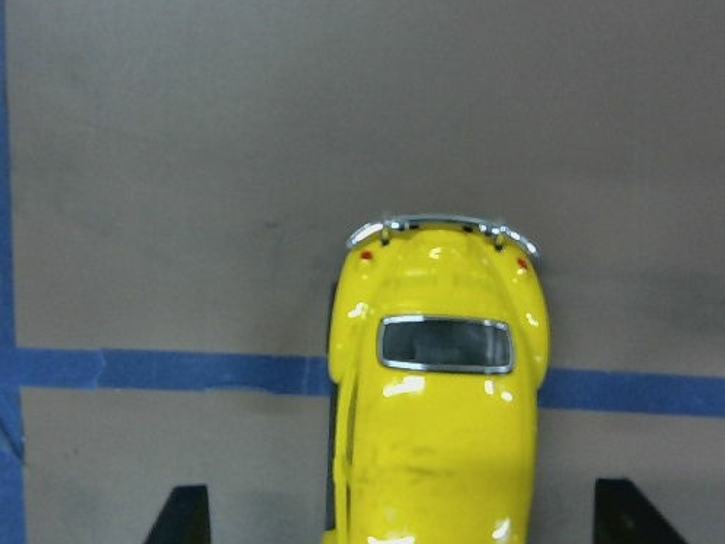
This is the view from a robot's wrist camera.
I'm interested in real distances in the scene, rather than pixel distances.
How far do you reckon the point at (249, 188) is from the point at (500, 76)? 2.5 inches or so.
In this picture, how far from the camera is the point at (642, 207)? 6.2 inches from the camera.
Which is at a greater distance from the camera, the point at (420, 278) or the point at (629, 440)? My answer is the point at (629, 440).
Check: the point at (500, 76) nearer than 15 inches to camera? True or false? True
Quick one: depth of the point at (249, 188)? It's 6.3 inches away.
